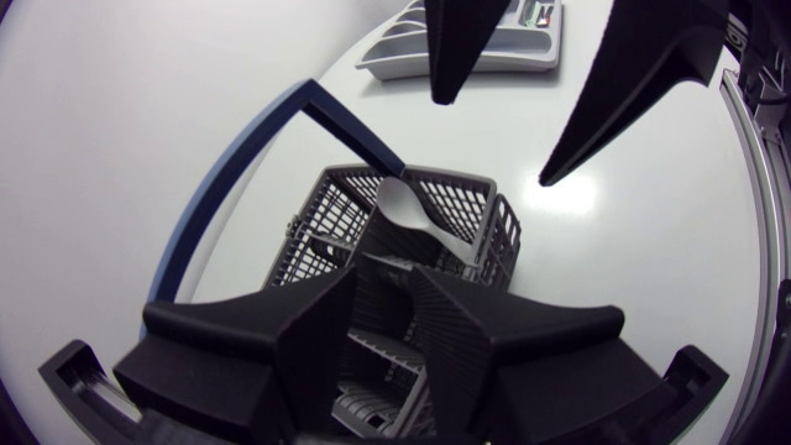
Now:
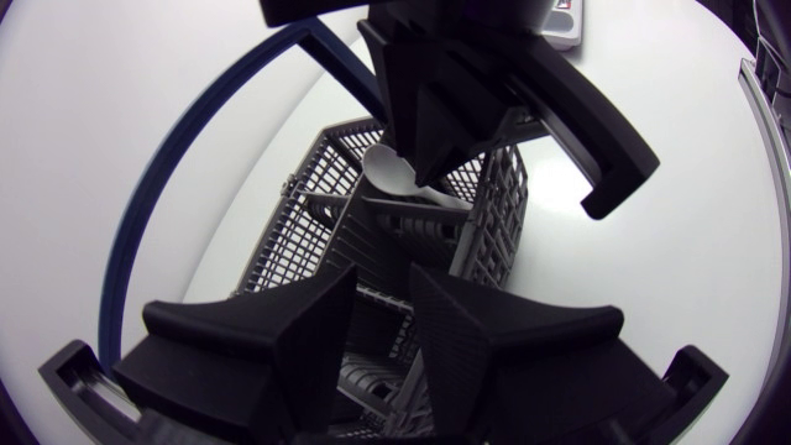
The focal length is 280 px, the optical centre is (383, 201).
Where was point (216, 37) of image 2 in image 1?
[202, 63]
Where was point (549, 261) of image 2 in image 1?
[521, 288]
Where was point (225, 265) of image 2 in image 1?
[222, 289]
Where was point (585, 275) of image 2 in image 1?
[555, 299]
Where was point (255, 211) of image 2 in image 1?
[248, 237]
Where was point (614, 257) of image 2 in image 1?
[584, 283]
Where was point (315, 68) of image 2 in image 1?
hidden
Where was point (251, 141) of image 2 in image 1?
hidden
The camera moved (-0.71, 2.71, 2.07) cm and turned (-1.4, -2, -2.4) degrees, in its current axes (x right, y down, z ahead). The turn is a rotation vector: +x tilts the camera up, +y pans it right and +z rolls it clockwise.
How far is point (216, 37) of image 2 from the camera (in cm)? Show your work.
Match in image 1: (202, 63)
Lens distortion: too large to triangulate
Depth ≈ 46.8 cm
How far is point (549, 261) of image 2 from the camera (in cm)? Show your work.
Match in image 1: (521, 288)
Lens distortion: too large to triangulate
Depth ≈ 18.8 cm
